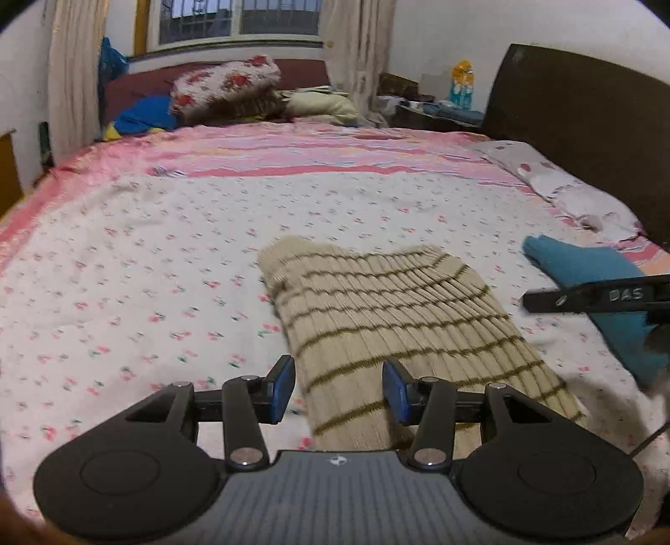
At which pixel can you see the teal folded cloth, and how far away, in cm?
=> (588, 263), 34.8cm
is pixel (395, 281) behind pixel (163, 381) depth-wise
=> Yes
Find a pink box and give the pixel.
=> No pink box visible
